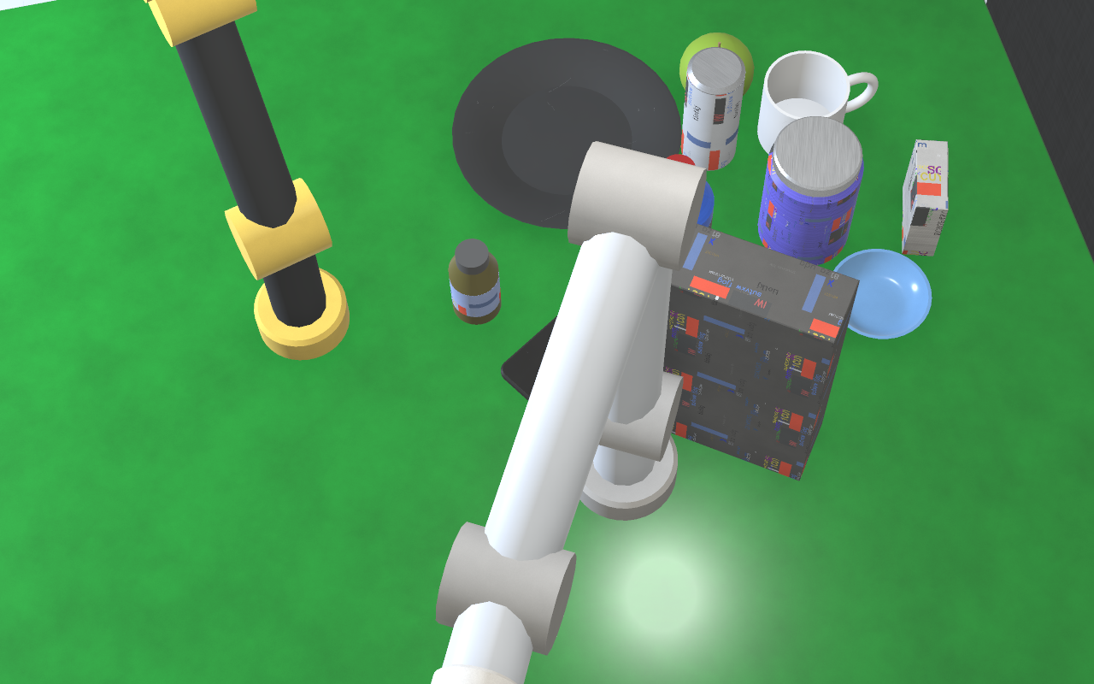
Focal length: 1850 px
Where along the depth axis is the bowl located at [886, 293], counting from the camera? (in cm) Round it. Say it as you would aloud.
=> one hundred seventy-two centimetres
Please determine how far apart the bowl located at [886, 293] and the can located at [712, 107] are. (in cm) Round it. Say it as you would aloud.
=> twenty-four centimetres
Depth estimate for the surface at [938, 162], please. (in cm) Round it. Say it as you would aloud.
=> one hundred sixty-nine centimetres
Estimate the true distance between the bottle located at [474, 283] and the plate located at [555, 121]. (in cm) Round it. Say it as you would aloud.
=> twenty-four centimetres
Let me check the distance from the surface at [938, 162] to the surface at [578, 581]. (in cm) Round it. Say it as you would aloud.
=> fifty centimetres
